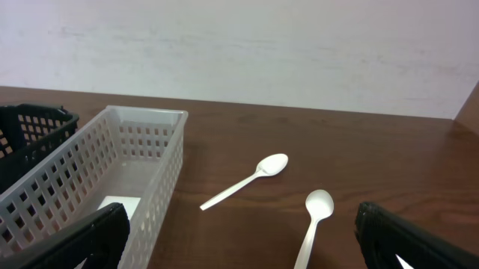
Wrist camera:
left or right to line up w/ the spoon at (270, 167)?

right

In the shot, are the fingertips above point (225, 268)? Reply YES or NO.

YES

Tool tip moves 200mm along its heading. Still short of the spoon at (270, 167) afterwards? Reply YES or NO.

YES

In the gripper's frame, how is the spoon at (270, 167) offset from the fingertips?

right by 52mm, down by 141mm, forward by 263mm

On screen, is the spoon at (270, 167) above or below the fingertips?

above

